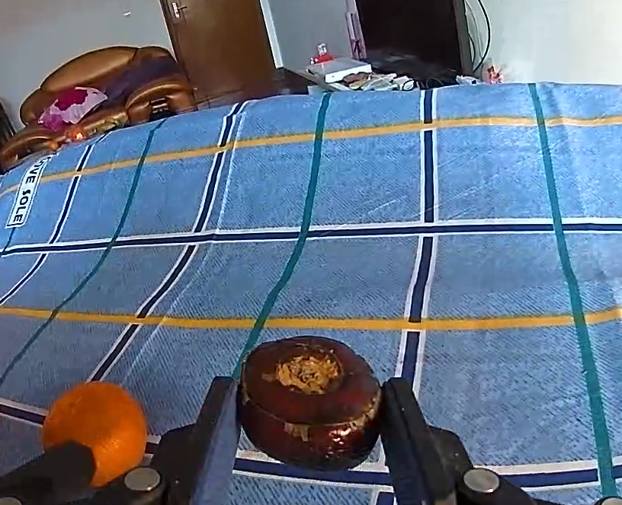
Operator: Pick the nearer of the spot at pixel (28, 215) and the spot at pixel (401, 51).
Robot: The spot at pixel (28, 215).
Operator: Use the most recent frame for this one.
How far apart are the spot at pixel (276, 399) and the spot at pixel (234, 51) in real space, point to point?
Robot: Approximately 14.6 feet.
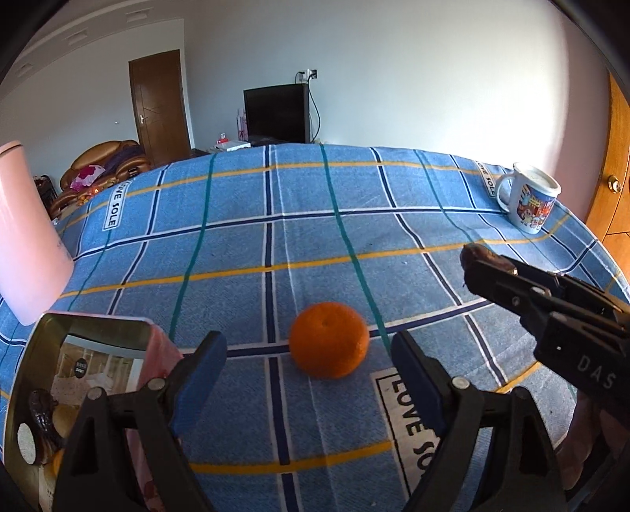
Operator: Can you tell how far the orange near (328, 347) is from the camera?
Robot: Approximately 0.4 feet.
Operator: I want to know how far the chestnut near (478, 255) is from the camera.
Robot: Approximately 0.4 feet.
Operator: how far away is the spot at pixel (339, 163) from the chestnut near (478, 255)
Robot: Approximately 0.8 feet.
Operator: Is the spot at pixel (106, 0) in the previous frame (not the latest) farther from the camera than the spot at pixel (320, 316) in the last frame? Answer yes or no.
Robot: Yes.
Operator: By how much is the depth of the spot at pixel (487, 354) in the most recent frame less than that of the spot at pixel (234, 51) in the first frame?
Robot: 12.8 feet.
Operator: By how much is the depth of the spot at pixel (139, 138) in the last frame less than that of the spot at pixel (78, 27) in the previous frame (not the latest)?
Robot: 2.2 feet.
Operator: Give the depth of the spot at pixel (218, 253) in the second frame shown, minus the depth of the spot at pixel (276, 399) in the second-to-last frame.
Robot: 0.4 feet.
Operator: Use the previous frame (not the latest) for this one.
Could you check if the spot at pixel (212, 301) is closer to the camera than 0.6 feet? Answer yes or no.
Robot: No.
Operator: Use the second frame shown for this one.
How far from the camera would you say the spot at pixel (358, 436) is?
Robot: Approximately 0.4 feet.
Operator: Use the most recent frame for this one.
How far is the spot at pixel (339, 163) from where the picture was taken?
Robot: Approximately 1.0 feet.
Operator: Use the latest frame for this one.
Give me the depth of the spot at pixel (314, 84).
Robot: Approximately 4.1 feet.
